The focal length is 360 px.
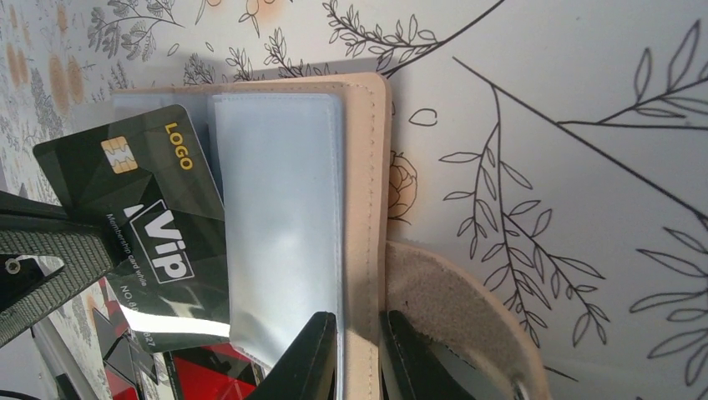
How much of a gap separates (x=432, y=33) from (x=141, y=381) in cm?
29.8

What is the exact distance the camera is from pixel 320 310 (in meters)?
0.103

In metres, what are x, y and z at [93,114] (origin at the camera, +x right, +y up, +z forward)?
(-0.163, 0.055, 0.221)

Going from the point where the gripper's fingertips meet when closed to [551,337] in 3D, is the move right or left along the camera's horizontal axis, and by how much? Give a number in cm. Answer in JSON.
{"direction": "right", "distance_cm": 3.7}

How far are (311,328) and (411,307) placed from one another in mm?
26

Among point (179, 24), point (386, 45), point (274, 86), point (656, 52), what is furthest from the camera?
point (179, 24)

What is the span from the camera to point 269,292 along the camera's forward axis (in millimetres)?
116

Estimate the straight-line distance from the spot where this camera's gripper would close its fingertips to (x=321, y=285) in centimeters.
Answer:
1.7

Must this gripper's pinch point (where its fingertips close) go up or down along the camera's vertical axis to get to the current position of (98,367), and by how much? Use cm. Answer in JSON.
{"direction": "down", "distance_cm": 12.6}

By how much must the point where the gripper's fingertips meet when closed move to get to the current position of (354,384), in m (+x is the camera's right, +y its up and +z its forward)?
(-0.002, -0.019, 0.008)

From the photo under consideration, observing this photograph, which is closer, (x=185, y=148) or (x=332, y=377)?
(x=332, y=377)

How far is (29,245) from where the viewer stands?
0.115m

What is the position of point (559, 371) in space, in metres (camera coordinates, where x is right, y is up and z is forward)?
(0.041, -0.034, 0.071)

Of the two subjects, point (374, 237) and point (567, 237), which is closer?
point (567, 237)

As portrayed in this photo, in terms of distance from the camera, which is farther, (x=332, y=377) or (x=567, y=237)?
(x=332, y=377)

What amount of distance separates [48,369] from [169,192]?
24.97 inches

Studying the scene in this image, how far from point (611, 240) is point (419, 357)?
40 mm

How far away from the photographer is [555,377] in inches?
2.82

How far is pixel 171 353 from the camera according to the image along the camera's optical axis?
20.5cm

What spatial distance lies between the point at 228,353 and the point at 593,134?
0.160 m

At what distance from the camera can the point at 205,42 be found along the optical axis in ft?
0.421

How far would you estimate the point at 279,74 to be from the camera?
0.351 ft

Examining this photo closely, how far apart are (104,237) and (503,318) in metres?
0.128

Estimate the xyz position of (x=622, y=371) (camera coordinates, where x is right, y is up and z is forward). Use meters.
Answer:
(0.048, -0.030, 0.064)

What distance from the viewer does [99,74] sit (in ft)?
0.658

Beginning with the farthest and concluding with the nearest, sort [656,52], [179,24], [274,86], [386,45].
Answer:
1. [179,24]
2. [274,86]
3. [386,45]
4. [656,52]

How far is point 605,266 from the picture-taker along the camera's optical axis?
0.205ft
